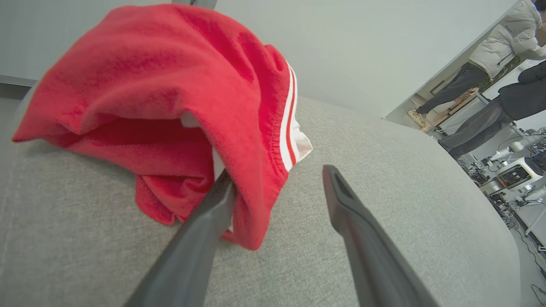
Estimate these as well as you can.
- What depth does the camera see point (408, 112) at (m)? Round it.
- 2.64 metres from the camera.
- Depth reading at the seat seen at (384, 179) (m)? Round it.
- The camera is 0.29 metres from the seat seen at (384, 179).
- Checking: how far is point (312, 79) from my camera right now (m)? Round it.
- Point (312, 79) sits about 0.69 metres away.
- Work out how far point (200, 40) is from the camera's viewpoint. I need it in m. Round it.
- I'd say 0.11 metres.
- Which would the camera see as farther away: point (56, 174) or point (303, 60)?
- Point (303, 60) is farther.
